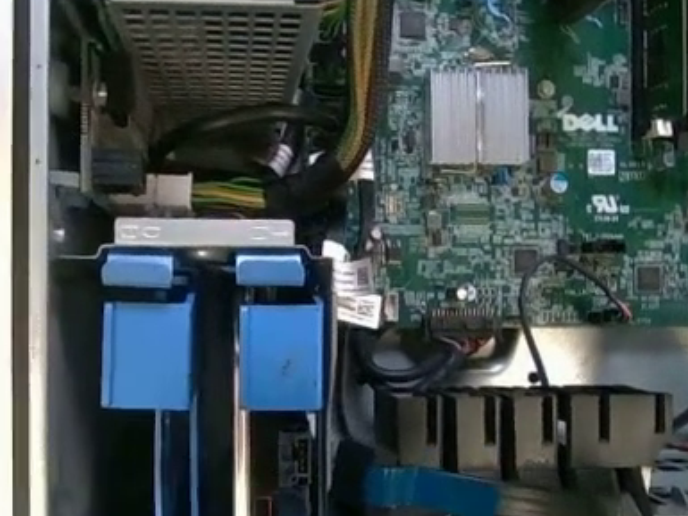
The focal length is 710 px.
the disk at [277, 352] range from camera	17.3 centimeters
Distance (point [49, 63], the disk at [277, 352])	8.7 centimeters
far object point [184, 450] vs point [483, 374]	point [483, 374]
